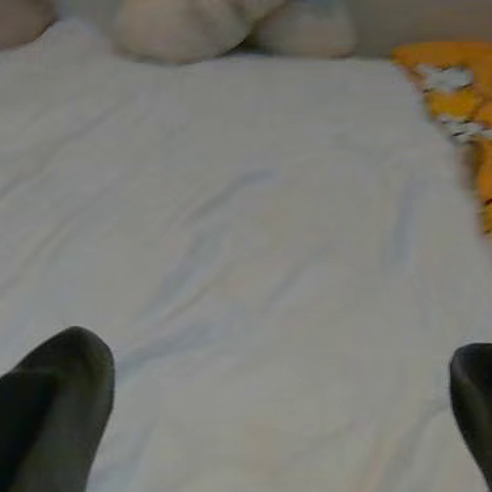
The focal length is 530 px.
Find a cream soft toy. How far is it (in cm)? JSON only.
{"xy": [172, 32], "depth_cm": 89.6}
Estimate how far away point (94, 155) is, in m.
0.574
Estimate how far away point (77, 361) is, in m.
0.086
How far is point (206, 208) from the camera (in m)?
0.490
